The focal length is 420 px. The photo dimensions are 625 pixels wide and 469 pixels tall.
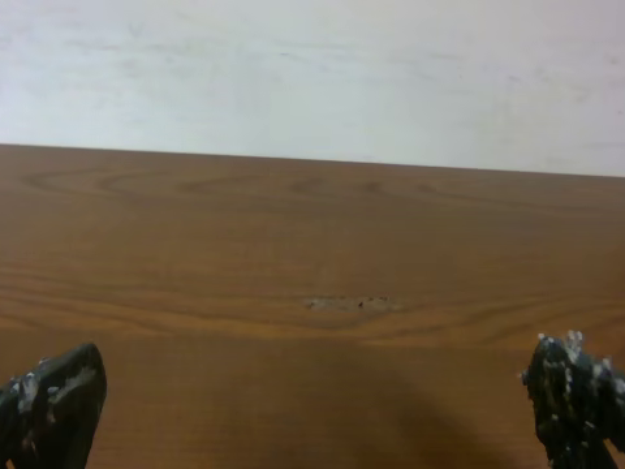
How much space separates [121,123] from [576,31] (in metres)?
0.601

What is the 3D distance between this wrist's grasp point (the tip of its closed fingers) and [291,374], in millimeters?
208

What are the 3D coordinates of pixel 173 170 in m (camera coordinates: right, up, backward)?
(-0.181, 0.084, -0.549)

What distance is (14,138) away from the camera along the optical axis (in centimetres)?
58.4

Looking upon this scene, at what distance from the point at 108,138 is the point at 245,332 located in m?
0.409

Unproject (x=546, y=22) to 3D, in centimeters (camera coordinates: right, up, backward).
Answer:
(28.7, 26.0, -51.7)

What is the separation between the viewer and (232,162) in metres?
0.579

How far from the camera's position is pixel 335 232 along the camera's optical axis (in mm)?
446

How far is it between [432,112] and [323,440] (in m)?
0.457

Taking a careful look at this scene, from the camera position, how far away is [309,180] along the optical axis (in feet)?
1.795

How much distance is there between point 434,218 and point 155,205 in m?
0.316

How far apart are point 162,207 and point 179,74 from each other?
0.630 ft

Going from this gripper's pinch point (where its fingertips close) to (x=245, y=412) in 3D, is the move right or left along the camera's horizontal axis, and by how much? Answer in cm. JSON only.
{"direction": "left", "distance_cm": 4.1}

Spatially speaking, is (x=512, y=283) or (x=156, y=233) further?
(x=156, y=233)

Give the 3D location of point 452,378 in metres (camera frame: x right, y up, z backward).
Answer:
(0.098, -0.101, -0.298)

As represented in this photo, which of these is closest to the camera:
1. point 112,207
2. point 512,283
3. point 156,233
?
point 512,283

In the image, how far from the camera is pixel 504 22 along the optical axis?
51.8 centimetres

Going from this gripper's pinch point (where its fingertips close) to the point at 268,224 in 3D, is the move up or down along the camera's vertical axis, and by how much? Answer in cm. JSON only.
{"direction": "up", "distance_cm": 4.5}

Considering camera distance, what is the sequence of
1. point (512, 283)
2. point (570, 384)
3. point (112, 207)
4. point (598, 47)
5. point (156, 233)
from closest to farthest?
1. point (570, 384)
2. point (512, 283)
3. point (156, 233)
4. point (112, 207)
5. point (598, 47)

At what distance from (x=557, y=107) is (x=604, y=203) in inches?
5.59

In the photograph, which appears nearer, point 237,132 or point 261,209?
point 261,209

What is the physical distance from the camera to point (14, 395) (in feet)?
0.230

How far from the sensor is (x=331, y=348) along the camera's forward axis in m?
0.314

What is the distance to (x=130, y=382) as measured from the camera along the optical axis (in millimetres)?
279

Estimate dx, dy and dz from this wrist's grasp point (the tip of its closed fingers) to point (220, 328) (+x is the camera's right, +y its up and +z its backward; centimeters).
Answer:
(-6.9, -3.8, -22.9)

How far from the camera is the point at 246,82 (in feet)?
1.800

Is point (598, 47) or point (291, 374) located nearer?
point (291, 374)
